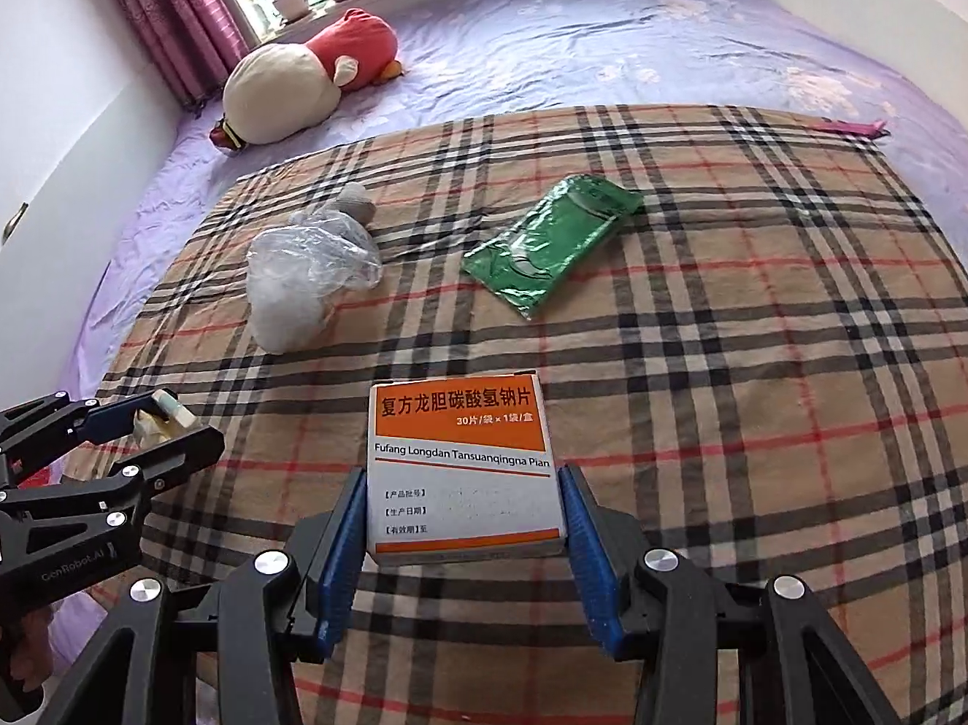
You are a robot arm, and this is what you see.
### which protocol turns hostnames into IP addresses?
DNS

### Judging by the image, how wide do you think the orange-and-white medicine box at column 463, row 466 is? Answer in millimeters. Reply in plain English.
The orange-and-white medicine box at column 463, row 466: about 48 millimeters.

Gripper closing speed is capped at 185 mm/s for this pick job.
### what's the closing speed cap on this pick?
185 mm/s

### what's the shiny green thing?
It's a flat green plastic packet.

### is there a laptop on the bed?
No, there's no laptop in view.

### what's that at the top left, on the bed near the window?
It's a big plush toy, cream and red.

